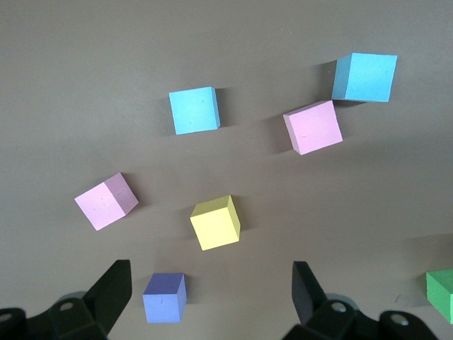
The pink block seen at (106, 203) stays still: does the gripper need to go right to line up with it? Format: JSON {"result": false}
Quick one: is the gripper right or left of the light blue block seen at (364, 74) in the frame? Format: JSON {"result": "left"}
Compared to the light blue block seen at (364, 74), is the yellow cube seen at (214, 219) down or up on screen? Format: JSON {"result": "down"}
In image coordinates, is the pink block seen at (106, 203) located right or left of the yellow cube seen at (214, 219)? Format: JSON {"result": "left"}
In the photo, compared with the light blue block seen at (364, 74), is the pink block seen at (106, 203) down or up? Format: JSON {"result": "down"}
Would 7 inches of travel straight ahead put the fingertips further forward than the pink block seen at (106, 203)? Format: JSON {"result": false}
